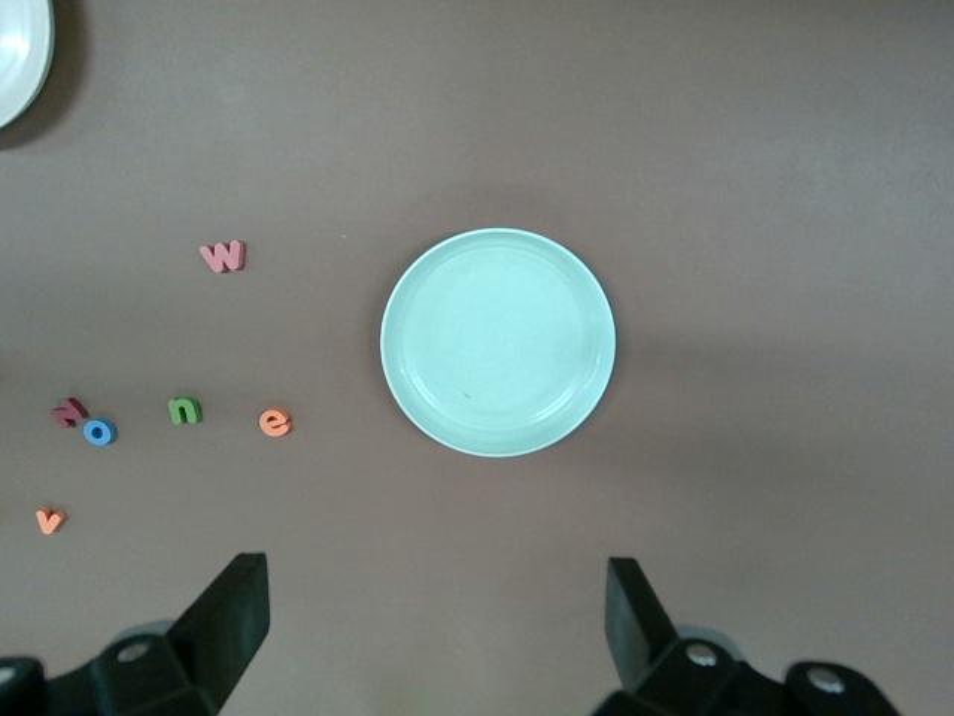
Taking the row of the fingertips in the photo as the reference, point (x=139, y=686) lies below it.
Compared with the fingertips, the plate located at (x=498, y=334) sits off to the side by 0.030m to the right.
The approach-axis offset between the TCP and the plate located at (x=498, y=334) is 0.348m.
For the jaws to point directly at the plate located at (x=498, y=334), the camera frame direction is up.
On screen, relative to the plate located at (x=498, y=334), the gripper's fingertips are lower.
